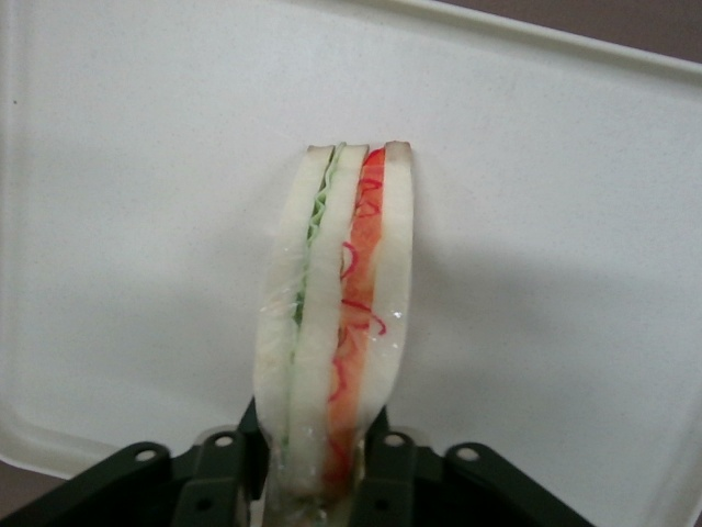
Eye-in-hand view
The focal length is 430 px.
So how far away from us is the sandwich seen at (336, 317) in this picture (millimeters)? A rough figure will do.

Roughly 126 millimeters

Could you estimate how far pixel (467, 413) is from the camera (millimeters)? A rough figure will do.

Roughly 216 millimeters

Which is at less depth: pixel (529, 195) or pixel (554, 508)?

Pixel (554, 508)

